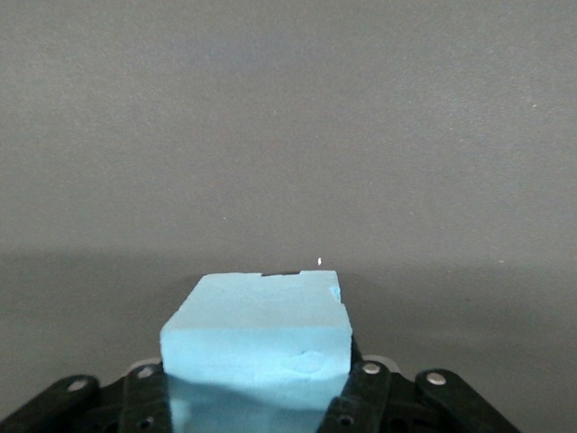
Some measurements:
Can you estimate how far the blue block at (257, 338) is from the spot at pixel (171, 377)? Measure in inches. Answer: 1.2
Measure the spot at pixel (446, 211) to the spot at pixel (304, 284), straight line. Measure in inches. Answer: 3.3
Which has the larger distance to the camera, the spot at pixel (245, 166) or the spot at pixel (289, 415)? Answer: spot at pixel (245, 166)
Tell me whether the blue block at (257, 338) is closer to the camera than the spot at pixel (174, 293). Answer: Yes.
